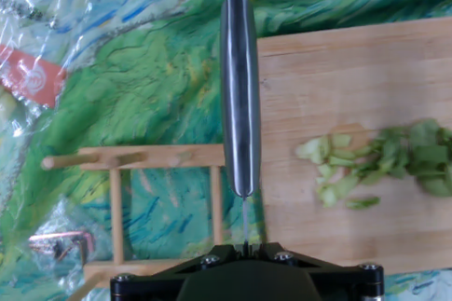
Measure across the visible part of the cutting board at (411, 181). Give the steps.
True span ~ 23.7 cm
Edges: (395, 23), (420, 270)
Span in the image = sqrt((420 - 395)**2 + (270 - 23)**2) = 248 px
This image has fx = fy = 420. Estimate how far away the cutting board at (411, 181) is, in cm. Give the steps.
Depth = focal length * true span / span in the image = 420 * 23.7 / 248 = 40.1 cm
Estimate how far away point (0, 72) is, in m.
0.399
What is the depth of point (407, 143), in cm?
39.9
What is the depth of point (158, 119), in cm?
40.9
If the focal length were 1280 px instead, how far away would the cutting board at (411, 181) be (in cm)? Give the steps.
Depth = focal length * true span / span in the image = 1280 * 23.7 / 248 = 122.3 cm
